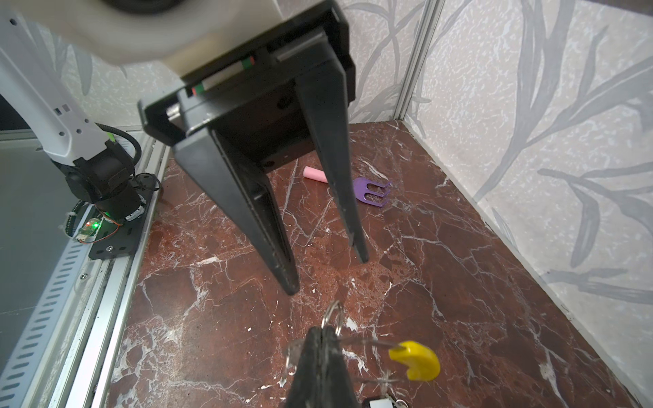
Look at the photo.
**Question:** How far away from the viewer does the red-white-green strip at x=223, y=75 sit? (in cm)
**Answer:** 10.0 cm, roughly.

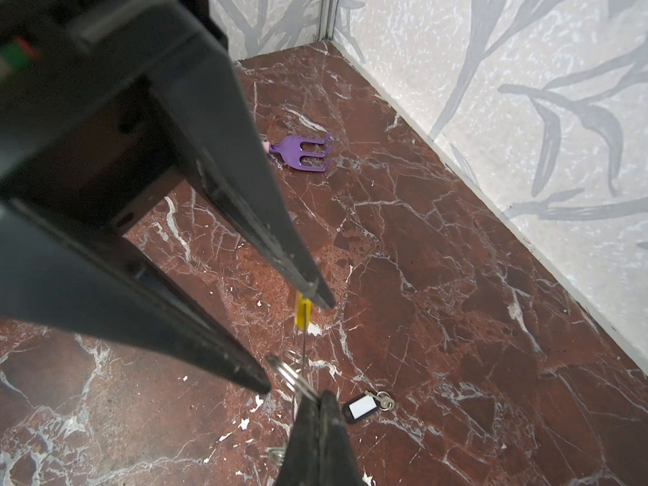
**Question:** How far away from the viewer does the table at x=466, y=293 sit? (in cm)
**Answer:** 42.1 cm, roughly.

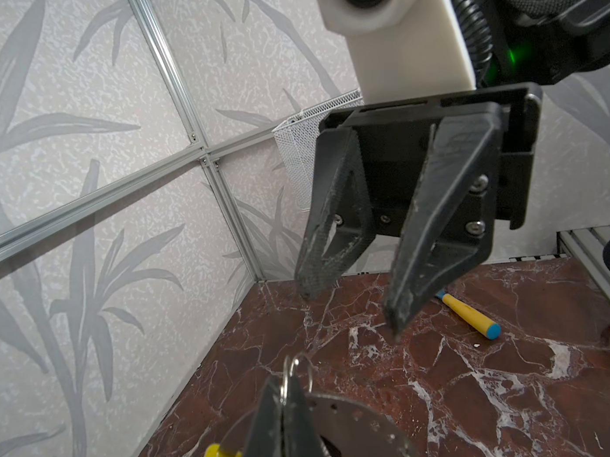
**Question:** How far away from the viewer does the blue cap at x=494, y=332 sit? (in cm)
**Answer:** 46.8 cm, roughly.

